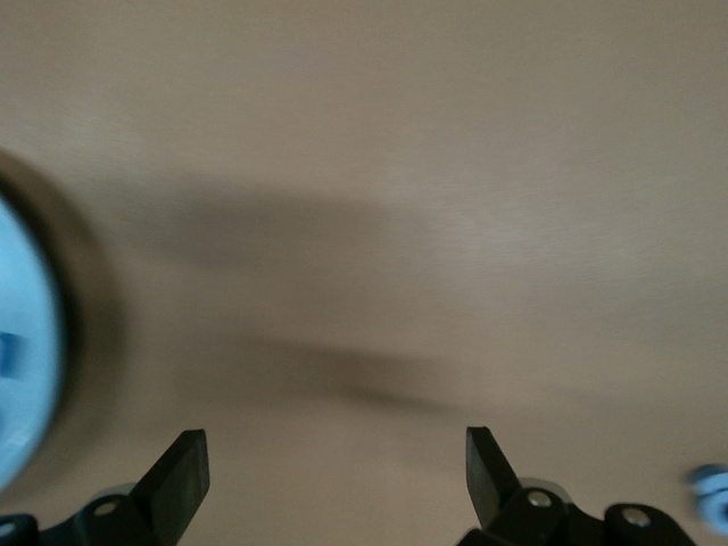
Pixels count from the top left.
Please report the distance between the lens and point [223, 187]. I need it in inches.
I'd say 8.4 in.
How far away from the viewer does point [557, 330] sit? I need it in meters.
The camera is 0.216 m from point [557, 330].
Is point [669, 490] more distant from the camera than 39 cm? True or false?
False
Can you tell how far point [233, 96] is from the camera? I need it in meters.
It's about 0.209 m away.
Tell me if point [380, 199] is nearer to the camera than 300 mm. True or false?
True
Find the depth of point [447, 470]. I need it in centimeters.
Close to 22.5 cm.
